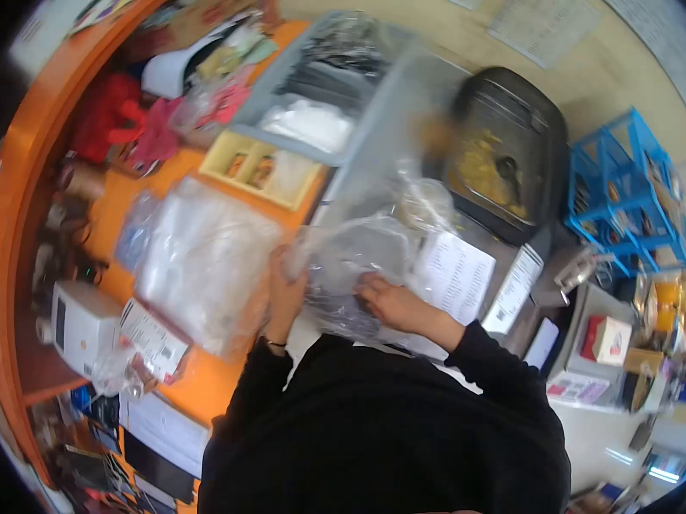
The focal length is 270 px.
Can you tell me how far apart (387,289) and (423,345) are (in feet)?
0.640

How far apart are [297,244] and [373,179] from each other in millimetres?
225

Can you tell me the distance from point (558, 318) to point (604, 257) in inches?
10.38

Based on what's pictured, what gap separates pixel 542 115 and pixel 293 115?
2.035 ft

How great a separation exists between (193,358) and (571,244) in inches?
39.84

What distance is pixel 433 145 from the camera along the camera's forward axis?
1.733 ft

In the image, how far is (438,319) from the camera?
0.349 m

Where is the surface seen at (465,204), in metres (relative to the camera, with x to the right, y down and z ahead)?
(0.263, -0.114, 0.524)

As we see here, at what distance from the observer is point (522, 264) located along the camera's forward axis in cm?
52.0

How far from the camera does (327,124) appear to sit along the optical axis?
1.618ft

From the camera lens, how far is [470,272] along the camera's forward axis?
19.91 inches

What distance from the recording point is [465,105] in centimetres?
54.1

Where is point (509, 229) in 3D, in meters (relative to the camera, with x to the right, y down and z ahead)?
(0.375, -0.062, 0.514)

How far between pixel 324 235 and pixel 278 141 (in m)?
0.211

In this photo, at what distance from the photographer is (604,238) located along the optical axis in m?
0.495

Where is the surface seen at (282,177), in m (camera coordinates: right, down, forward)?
(-0.116, -0.150, 0.478)

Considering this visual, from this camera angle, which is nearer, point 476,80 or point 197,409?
point 197,409

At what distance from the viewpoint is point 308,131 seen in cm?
49.7

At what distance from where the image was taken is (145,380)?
1.354 feet
